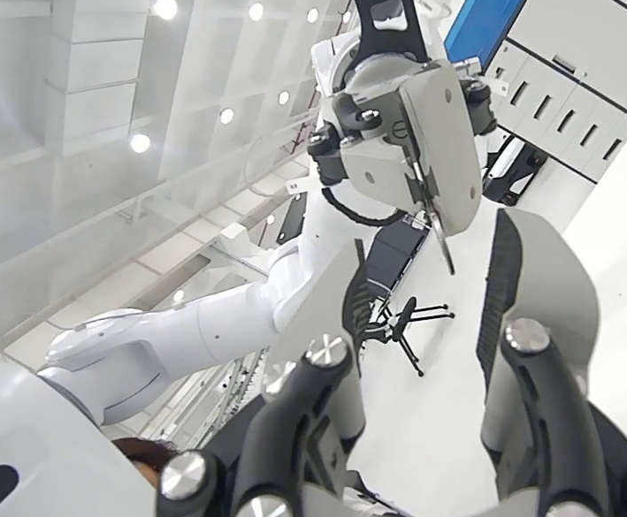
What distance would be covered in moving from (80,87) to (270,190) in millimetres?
3233

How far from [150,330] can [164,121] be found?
432.0cm

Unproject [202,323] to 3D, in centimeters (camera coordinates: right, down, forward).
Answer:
(-13.3, 8.3, 57.4)

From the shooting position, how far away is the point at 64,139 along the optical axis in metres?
3.654

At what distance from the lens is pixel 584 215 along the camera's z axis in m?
0.522

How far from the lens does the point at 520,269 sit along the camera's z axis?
0.096 meters

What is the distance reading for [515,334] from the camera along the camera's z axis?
3.31 inches

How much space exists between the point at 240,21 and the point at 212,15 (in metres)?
0.416

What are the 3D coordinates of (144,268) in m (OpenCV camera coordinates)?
(-1.882, 0.111, 5.354)

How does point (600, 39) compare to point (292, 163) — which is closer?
point (600, 39)

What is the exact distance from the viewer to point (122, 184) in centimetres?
457.1

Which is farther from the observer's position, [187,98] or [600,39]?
[187,98]

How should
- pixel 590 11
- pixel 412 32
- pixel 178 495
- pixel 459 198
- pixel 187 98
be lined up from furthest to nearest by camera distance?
pixel 187 98, pixel 590 11, pixel 412 32, pixel 459 198, pixel 178 495

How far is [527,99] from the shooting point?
1.428 meters

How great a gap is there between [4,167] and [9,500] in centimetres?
380.5

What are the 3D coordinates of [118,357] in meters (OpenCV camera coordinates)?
(-0.238, 0.124, 0.586)

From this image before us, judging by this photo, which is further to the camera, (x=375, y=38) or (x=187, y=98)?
(x=187, y=98)

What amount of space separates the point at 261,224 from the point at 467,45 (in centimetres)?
489.8

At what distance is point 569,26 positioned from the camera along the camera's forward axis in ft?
4.267

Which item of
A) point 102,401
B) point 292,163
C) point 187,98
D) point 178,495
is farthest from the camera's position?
point 292,163

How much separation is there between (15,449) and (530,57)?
1680mm

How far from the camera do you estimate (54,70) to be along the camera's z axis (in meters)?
3.355

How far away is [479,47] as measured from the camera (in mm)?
1641
